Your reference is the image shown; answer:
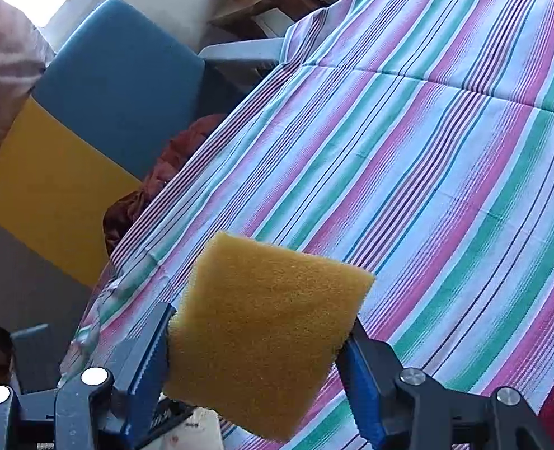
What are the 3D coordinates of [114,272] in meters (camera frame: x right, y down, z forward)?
(-0.246, 0.074, 0.479)

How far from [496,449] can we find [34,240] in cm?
109.5

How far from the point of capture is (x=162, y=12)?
0.98m

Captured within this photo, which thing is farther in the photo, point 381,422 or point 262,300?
point 262,300

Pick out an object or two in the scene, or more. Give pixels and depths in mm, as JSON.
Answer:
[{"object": "yellow sponge", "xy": [266, 330], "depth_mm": 97}, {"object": "striped cloth", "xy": [456, 162], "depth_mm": 220}, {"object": "beige box", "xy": [193, 442], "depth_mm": 203}]

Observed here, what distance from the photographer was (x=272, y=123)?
41.5 centimetres

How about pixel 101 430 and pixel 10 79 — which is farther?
pixel 10 79

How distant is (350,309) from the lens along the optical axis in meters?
0.10

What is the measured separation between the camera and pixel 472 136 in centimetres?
21.8

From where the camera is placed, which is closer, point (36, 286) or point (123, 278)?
point (123, 278)

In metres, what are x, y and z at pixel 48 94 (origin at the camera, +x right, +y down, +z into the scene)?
(-0.623, -0.358, 0.744)

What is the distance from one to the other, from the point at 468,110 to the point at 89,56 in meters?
0.92

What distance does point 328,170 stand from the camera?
1.010 ft

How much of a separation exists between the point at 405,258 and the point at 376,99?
17.2 cm

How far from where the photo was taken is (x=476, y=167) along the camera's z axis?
0.21m

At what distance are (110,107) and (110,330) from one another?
2.101ft

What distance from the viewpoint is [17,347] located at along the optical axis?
0.15m

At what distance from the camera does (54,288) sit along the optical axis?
0.90m
